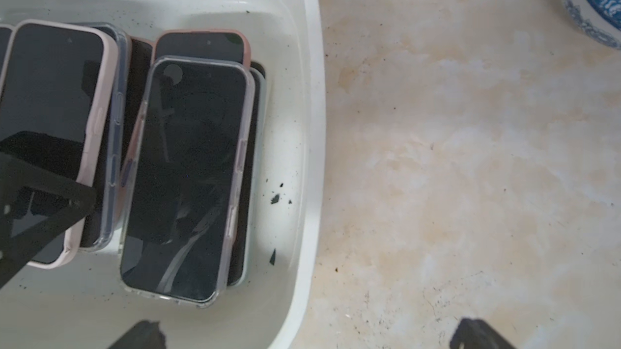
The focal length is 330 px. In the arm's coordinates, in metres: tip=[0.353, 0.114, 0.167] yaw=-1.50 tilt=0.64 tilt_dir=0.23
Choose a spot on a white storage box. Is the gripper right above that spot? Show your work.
White storage box: at (317, 130)
Spot straight below the gripper: (336, 245)
Gap right in the picture ≈ -0.007 m
Gap up in the picture ≈ 0.065 m
Picture right, in the arm's axes = (cos(yaw), sin(yaw)) = (cos(-1.50), sin(-1.50)) = (0.071, -0.997)
Picture up, in the arm's axes = (-sin(yaw), cos(yaw)) = (0.997, 0.071)
Move = gap right * picture right + gap up * picture up = -0.007 * (0.071, -0.997) + 0.065 * (0.997, 0.071) = (0.064, 0.012) m
Goal = tip + move = (0.353, 0.114) + (0.064, 0.012) = (0.417, 0.126) m
Length of the move = sqrt(0.064^2 + 0.012^2) = 0.065 m
Lined up (within 0.02 m)? 0.065 >= 0.02, so no
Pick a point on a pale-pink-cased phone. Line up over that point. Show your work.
Pale-pink-cased phone: at (49, 109)
Spot straight below the gripper: (336, 245)
Gap right in the picture ≈ -0.190 m
Gap up in the picture ≈ 0.084 m
Picture right, in the arm's axes = (cos(yaw), sin(yaw)) = (cos(-1.50), sin(-1.50)) = (0.071, -0.997)
Picture up, in the arm's axes = (-sin(yaw), cos(yaw)) = (0.997, 0.071)
Move = gap right * picture right + gap up * picture up = -0.190 * (0.071, -0.997) + 0.084 * (0.997, 0.071) = (0.070, 0.195) m
Goal = tip + move = (0.353, 0.114) + (0.070, 0.195) = (0.423, 0.309) m
Length of the move = sqrt(0.070^2 + 0.195^2) = 0.207 m
Lined up before moving (within 0.02 m)? 0.207 >= 0.02, so no
